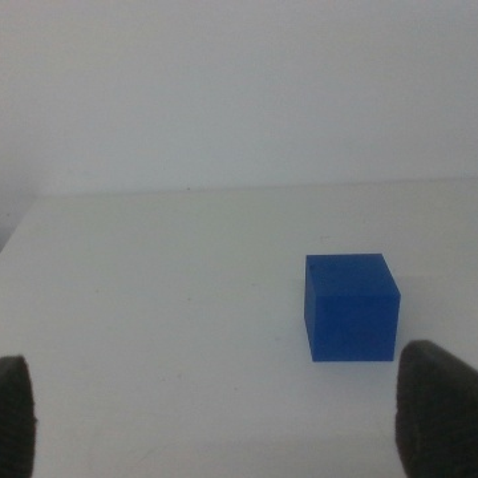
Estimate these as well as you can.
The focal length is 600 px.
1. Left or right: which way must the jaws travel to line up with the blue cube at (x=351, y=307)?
right
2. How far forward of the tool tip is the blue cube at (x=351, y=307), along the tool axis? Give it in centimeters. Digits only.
22.6
